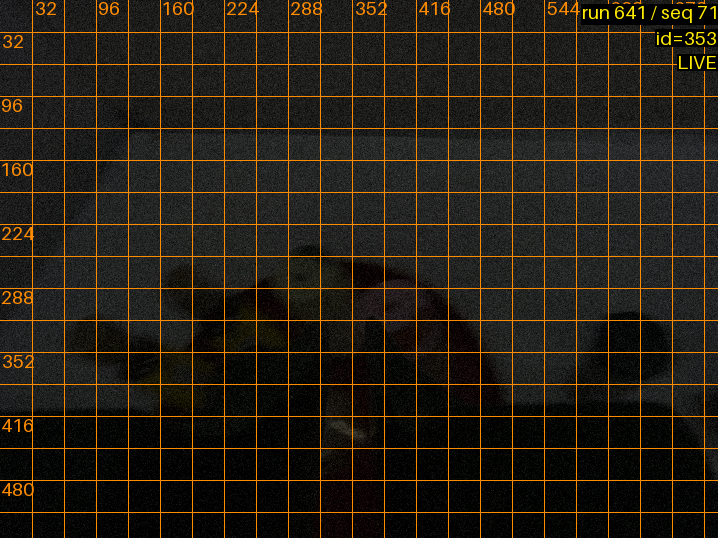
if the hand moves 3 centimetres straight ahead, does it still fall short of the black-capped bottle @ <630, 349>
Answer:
Yes
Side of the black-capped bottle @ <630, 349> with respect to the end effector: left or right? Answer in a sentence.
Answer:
To bring the tool in line with the black-capped bottle @ <630, 349>, nudge it right.
